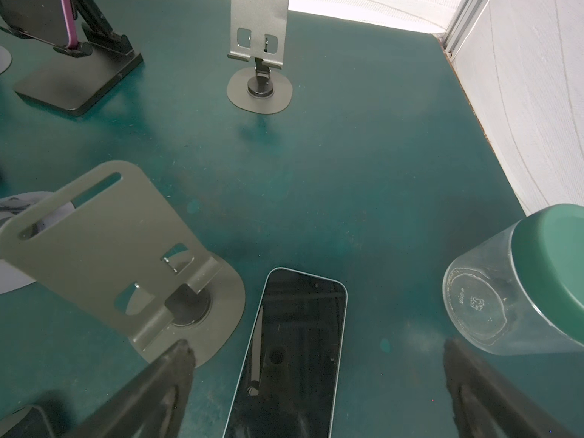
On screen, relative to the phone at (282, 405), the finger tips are higher.
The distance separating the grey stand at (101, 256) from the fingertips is 11.1cm.
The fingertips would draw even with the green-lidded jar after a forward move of 4.7cm.
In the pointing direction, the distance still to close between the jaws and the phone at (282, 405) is 4.1cm.
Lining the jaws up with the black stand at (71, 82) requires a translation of 26.8cm left and 7.7cm up.
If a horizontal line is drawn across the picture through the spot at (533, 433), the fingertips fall above it.
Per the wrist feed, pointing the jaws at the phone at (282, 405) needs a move down.
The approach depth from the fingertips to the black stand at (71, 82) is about 24.9cm.
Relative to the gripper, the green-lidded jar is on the right.
